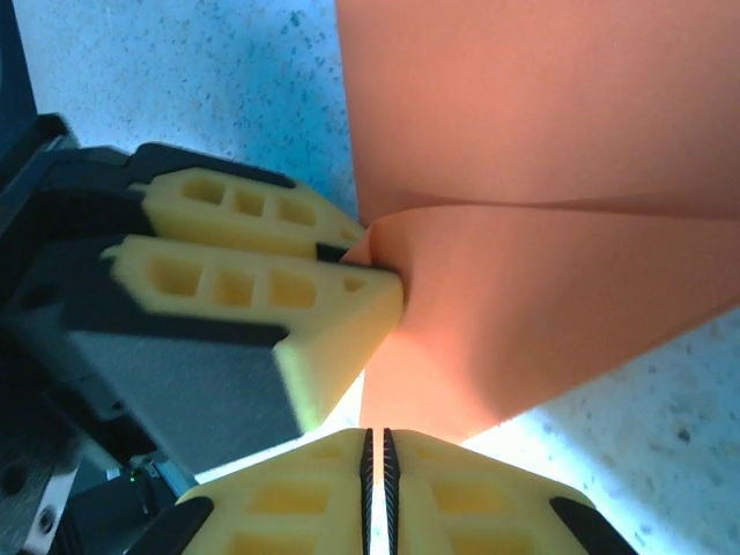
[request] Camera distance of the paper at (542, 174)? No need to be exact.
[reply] About 9 centimeters
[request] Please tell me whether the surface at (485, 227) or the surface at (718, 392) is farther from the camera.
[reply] The surface at (485, 227)
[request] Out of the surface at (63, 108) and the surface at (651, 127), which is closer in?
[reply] The surface at (651, 127)
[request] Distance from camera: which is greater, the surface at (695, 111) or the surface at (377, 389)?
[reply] The surface at (377, 389)
